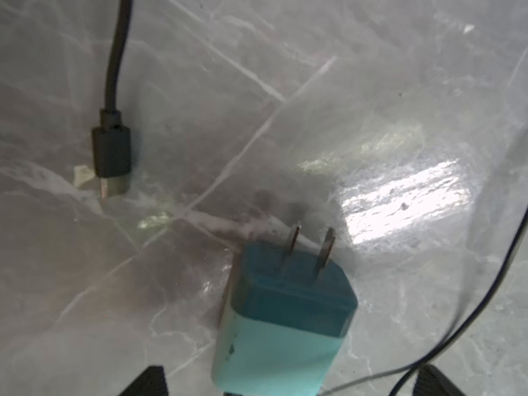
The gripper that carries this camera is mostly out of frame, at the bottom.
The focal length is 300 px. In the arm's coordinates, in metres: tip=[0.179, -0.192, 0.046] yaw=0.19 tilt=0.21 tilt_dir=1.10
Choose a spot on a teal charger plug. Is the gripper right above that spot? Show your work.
Teal charger plug: pixel (289, 309)
Where the gripper would land: (290, 360)
Error right in the picture: about 0.000 m
Error up in the picture: about 0.019 m
Picture right, in the arm's axes = (cos(yaw), sin(yaw)) = (cos(0.19), sin(0.19)) = (0.982, 0.189)
Picture up, in the arm's axes = (-sin(yaw), cos(yaw)) = (-0.189, 0.982)
Move = error right * picture right + error up * picture up = 0.000 * (0.982, 0.189) + 0.019 * (-0.189, 0.982) = (-0.004, 0.019) m
New position = tip + move = (0.179, -0.192) + (-0.004, 0.019) = (0.175, -0.173) m
Length of the move = sqrt((-0.004)^2 + 0.019^2) = 0.019 m
Lined up (within 0.02 m)? 0.019 < 0.02, so yes
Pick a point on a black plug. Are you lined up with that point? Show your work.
Black plug: pixel (110, 137)
Where the gripper would land: (290, 360)
Error right in the picture: about -0.051 m
Error up in the picture: about 0.069 m
Picture right, in the arm's axes = (cos(yaw), sin(yaw)) = (cos(0.19), sin(0.19)) = (0.982, 0.189)
Picture up, in the arm's axes = (-sin(yaw), cos(yaw)) = (-0.189, 0.982)
Move = error right * picture right + error up * picture up = -0.051 * (0.982, 0.189) + 0.069 * (-0.189, 0.982) = (-0.063, 0.058) m
New position = tip + move = (0.179, -0.192) + (-0.063, 0.058) = (0.116, -0.134) m
Length of the move = sqrt((-0.063)^2 + 0.058^2) = 0.086 m
Lined up (within 0.02 m)? 0.086 >= 0.02, so no
